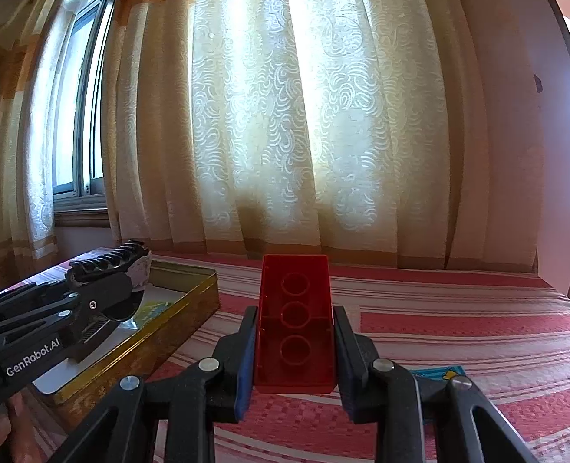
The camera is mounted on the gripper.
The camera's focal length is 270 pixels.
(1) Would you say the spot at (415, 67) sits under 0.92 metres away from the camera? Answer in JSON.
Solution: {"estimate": true}
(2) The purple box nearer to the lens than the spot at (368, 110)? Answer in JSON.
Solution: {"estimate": null}
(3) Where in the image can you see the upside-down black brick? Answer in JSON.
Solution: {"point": null}
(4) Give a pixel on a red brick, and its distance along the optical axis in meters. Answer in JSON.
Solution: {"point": [294, 323], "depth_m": 0.104}
